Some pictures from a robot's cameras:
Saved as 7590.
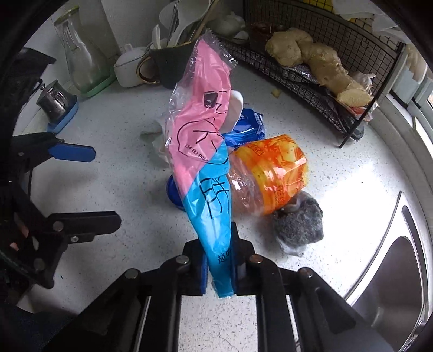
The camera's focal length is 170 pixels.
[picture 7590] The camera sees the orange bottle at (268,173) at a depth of 113 mm.
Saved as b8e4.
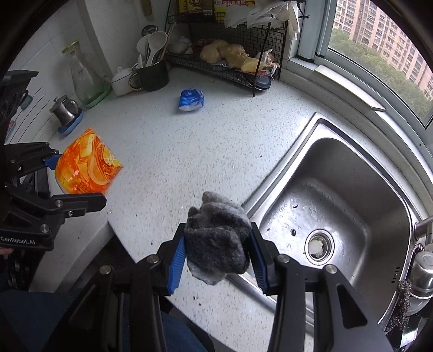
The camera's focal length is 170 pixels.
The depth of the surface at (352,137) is 287 mm.
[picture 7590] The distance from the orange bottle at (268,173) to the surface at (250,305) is 129 mm.
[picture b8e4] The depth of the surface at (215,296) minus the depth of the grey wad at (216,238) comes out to 91 mm.
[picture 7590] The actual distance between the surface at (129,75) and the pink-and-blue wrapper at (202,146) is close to 276 mm.
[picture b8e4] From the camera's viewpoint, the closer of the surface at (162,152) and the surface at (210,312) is the surface at (210,312).
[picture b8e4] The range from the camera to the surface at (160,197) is 246 mm.
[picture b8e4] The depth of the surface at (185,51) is 393 mm.
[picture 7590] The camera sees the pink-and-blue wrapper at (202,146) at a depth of 97 mm.
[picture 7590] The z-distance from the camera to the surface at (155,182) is 181 mm.
